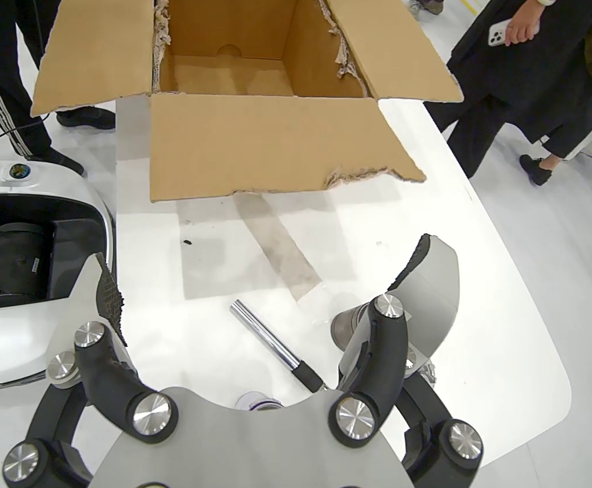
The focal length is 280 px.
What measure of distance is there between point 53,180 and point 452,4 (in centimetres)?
364.3

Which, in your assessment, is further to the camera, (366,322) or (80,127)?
(80,127)

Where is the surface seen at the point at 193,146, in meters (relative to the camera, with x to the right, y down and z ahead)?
(-0.087, -0.079, 0.218)

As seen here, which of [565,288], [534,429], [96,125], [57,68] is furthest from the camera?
[565,288]

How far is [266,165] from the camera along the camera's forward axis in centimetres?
22.7

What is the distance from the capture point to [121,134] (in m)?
0.385

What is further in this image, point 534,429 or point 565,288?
point 565,288

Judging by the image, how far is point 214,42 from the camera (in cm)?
43.9

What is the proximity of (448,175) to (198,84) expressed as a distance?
0.471 meters

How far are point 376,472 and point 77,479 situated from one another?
67 millimetres

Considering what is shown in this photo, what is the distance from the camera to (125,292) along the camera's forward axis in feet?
1.017

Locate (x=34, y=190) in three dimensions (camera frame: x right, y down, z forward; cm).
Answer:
(-68.2, -13.5, 63.6)

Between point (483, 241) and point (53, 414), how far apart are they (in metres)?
0.560

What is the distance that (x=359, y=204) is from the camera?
0.446 meters

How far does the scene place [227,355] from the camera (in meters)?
0.316

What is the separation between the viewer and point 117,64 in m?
0.242

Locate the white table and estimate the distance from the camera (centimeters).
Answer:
(489, 289), 44.8 centimeters

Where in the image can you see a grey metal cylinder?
[346, 327]

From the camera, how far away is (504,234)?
151.1 cm
